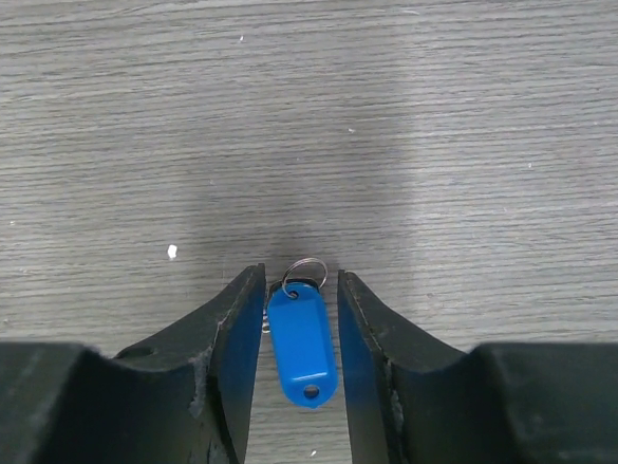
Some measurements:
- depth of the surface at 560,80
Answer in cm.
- ~15.5 cm
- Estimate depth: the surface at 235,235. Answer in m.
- ~0.156 m
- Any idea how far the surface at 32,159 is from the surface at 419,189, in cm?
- ~14.6 cm
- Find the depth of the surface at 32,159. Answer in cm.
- ~15.3 cm
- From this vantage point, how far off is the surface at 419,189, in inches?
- ~6.2 in
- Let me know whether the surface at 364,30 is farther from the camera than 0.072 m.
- yes
